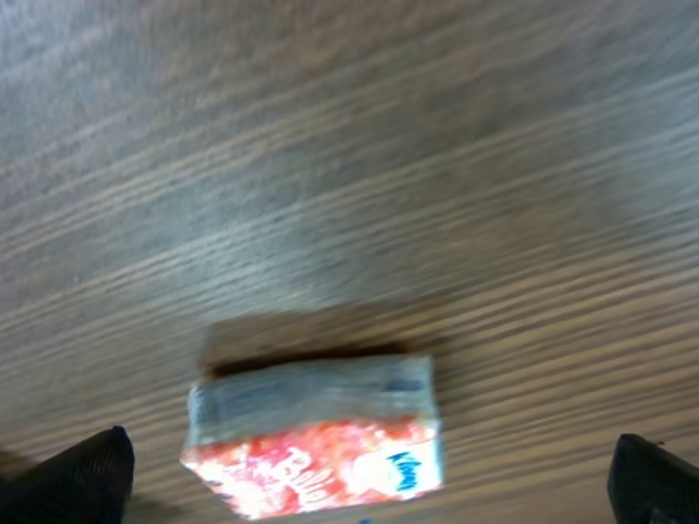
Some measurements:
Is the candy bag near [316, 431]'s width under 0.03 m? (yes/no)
no
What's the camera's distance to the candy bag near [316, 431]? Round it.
13 cm
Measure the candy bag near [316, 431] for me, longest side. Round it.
7 cm
